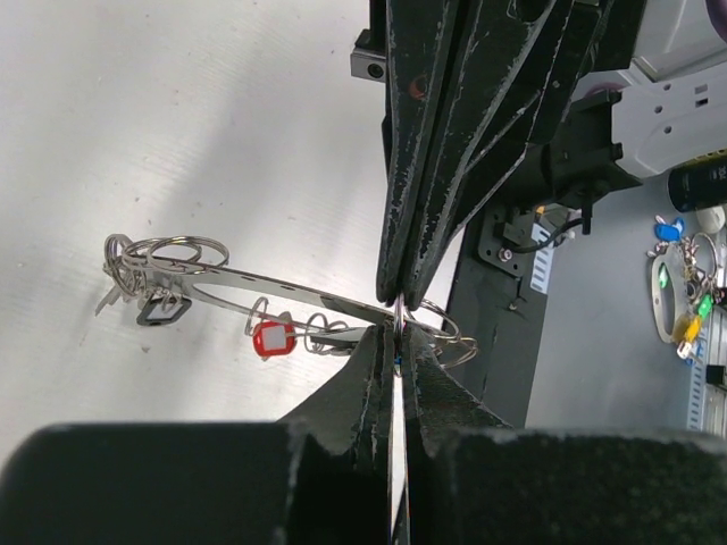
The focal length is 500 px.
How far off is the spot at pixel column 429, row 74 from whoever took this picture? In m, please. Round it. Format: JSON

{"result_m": 0.12}

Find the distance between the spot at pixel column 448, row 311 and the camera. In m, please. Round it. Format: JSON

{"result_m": 0.46}

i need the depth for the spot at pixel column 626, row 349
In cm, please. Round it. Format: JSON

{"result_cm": 60}

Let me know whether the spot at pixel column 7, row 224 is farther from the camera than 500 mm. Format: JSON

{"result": false}

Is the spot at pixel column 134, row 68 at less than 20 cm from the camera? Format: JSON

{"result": false}

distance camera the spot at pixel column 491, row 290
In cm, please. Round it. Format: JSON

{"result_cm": 49}

